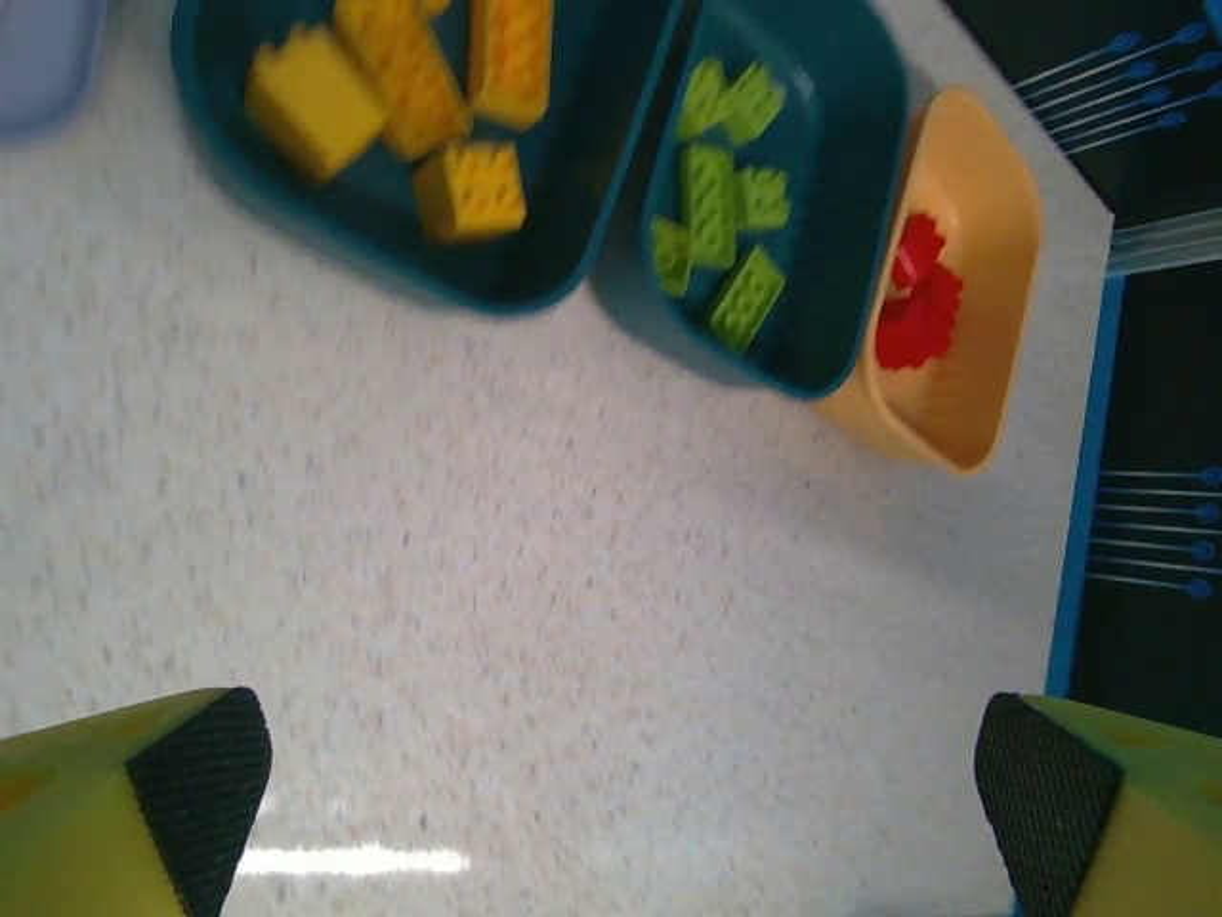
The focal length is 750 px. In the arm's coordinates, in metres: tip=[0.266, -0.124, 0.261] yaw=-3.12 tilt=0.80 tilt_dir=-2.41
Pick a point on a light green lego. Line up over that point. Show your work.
Light green lego: pixel (753, 287)
Going straight down, the gripper lands at: (234, 551)
Gap right in the image ≈ 0.274 m
Gap up in the image ≈ 0.141 m
Image right, in the arm's axes = (cos(yaw), sin(yaw)) = (cos(-3.12), sin(-3.12)) = (-1.000, -0.022)
Image up, in the arm's axes = (-sin(yaw), cos(yaw)) = (0.022, -1.000)
Move = gap right * image right + gap up * image up = 0.274 * (-1.000, -0.022) + 0.141 * (0.022, -1.000) = (-0.271, -0.147) m
Target = tip + move = (0.266, -0.124) + (-0.271, -0.147) = (-0.005, -0.271) m
Length of the move = sqrt((-0.271)^2 + (-0.147)^2) = 0.308 m
Lined up to begin with (within 0.02 m)? 0.308 >= 0.02, so no
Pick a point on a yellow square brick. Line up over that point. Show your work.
Yellow square brick: pixel (468, 190)
Going straight down, the gripper lands at: (234, 551)
Gap right in the image ≈ 0.078 m
Gap up in the image ≈ 0.149 m
Image right, in the arm's axes = (cos(yaw), sin(yaw)) = (cos(-3.12), sin(-3.12)) = (-1.000, -0.022)
Image up, in the arm's axes = (-sin(yaw), cos(yaw)) = (0.022, -1.000)
Move = gap right * image right + gap up * image up = 0.078 * (-1.000, -0.022) + 0.149 * (0.022, -1.000) = (-0.075, -0.151) m
Target = tip + move = (0.266, -0.124) + (-0.075, -0.151) = (0.191, -0.275) m
Length of the move = sqrt((-0.075)^2 + (-0.151)^2) = 0.169 m
Lined up to begin with (within 0.02 m)? 0.169 >= 0.02, so no
